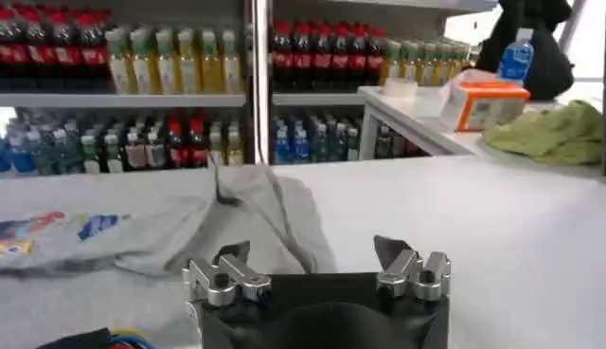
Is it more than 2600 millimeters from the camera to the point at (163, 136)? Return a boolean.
false
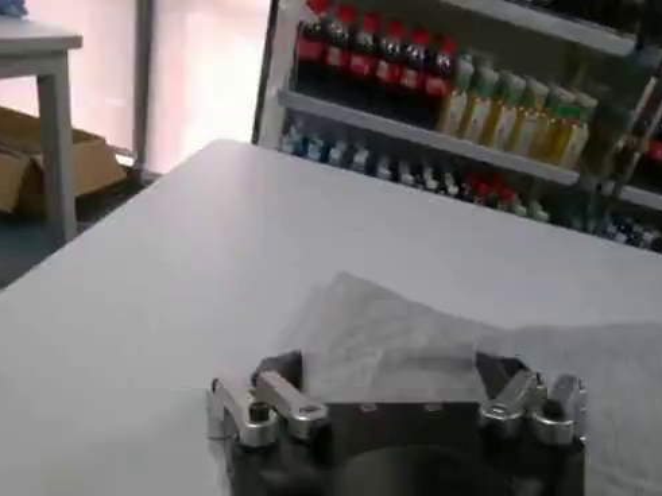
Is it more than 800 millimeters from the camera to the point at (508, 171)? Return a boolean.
true
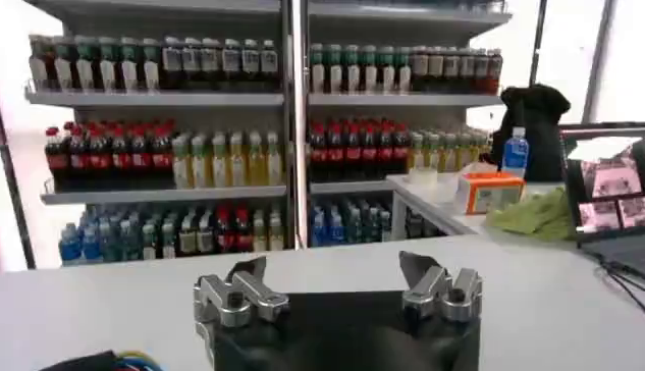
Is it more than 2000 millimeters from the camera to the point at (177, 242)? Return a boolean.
false
